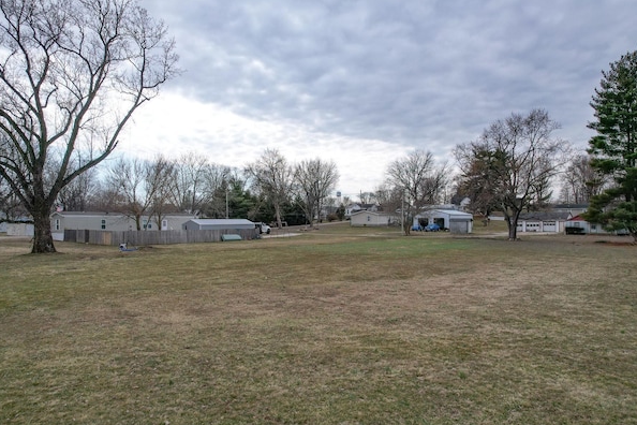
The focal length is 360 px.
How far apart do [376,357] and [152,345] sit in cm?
352

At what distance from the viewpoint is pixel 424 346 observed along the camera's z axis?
5.66 metres

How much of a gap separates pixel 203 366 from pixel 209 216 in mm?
62556

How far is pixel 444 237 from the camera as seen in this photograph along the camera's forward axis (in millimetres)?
41272

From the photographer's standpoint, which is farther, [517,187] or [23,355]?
[517,187]

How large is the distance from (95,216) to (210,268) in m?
35.8

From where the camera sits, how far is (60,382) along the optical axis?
4334 mm

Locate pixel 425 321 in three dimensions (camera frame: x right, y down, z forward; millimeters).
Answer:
(2092, 2137, 7132)

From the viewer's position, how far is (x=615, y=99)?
2799cm

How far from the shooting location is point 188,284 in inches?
459

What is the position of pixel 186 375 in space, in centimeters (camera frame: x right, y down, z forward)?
(-167, 205, 454)

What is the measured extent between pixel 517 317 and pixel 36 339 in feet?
29.0

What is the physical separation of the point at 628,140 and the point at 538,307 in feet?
92.2

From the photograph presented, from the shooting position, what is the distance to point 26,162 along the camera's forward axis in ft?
68.8

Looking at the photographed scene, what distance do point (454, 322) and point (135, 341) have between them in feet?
18.8

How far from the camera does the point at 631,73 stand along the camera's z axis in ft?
91.2

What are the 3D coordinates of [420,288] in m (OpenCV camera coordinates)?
(3.04, 2.25, 10.82)

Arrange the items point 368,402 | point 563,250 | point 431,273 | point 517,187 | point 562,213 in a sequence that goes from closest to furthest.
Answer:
point 368,402, point 431,273, point 563,250, point 517,187, point 562,213

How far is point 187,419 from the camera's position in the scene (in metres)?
3.47

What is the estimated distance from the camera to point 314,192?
7220 cm

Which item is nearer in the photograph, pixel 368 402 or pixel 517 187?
pixel 368 402

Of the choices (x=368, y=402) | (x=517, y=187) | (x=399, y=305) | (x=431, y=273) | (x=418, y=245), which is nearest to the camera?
(x=368, y=402)

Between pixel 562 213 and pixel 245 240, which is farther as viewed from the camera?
pixel 562 213
